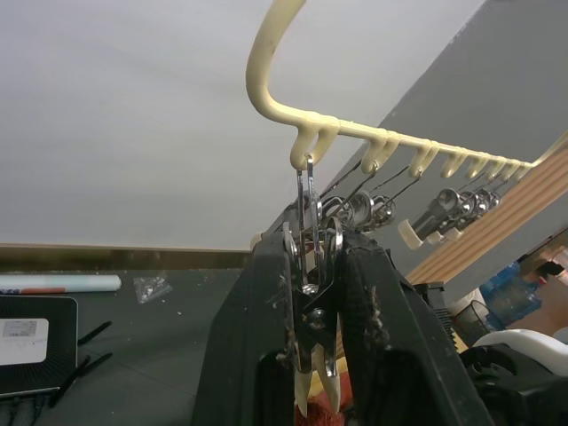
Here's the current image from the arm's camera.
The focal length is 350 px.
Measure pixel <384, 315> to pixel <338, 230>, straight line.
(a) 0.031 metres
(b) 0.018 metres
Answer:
a
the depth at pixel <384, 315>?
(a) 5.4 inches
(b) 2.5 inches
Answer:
b
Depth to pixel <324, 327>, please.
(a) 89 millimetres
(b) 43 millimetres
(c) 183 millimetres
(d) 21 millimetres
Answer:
a
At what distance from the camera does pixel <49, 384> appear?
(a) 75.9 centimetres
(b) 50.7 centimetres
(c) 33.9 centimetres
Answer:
a
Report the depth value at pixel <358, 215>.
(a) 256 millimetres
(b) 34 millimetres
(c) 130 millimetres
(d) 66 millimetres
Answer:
c
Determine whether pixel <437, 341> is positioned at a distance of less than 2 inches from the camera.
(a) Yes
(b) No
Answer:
b
